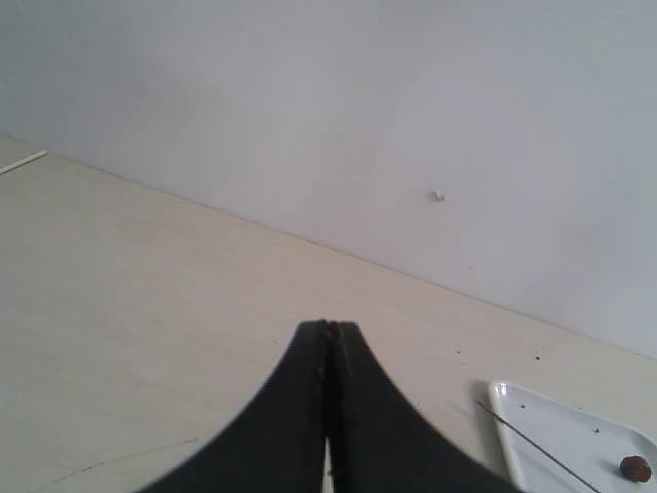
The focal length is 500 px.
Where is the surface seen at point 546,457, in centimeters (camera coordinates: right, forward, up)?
(20.0, 46.5, -21.3)

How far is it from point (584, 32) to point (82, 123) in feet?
2.046

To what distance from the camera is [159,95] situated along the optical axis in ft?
2.107

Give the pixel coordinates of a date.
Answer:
(635, 468)

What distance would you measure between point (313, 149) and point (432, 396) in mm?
335

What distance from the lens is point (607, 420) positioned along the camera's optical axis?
54.0 cm

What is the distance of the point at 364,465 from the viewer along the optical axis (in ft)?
0.209

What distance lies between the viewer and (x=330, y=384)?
0.317 ft

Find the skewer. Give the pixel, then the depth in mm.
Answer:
[534, 444], 477 mm

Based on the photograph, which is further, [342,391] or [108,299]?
[108,299]

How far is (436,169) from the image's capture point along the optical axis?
66.1 centimetres

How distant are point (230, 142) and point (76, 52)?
212 mm

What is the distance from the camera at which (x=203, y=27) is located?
23.72 inches

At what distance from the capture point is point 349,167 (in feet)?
2.188

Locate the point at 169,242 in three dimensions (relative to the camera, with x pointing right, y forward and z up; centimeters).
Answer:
(-18.1, 58.6, -2.3)

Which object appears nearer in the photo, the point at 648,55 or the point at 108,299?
the point at 108,299

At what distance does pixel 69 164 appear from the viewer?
0.683 metres

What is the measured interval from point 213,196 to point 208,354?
30.5 cm

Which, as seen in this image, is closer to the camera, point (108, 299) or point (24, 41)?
point (108, 299)
